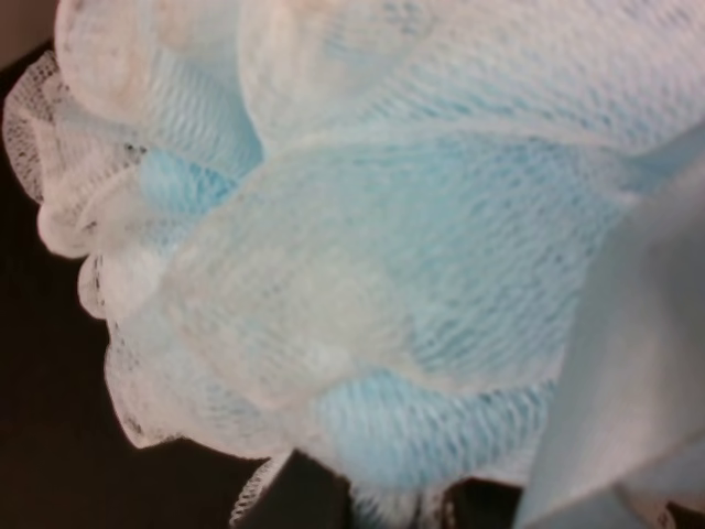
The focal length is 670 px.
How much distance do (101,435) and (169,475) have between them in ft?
0.139

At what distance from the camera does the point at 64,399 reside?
365 mm

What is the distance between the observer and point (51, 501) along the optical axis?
1.170ft

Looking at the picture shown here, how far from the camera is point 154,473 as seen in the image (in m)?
0.356

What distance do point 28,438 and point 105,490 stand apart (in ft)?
0.168

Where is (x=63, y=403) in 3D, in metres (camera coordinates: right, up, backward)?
(-0.155, -0.077, -0.364)

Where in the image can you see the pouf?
(375,276)

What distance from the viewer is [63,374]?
0.366 meters

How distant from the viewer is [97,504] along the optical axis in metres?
0.355

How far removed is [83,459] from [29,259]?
0.114m

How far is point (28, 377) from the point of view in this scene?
368 millimetres

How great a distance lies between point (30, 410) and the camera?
365 millimetres

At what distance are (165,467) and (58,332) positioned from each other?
95 millimetres

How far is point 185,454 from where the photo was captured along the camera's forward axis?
356 millimetres

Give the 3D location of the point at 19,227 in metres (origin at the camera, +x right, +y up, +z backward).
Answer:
(-0.187, 0.019, -0.381)
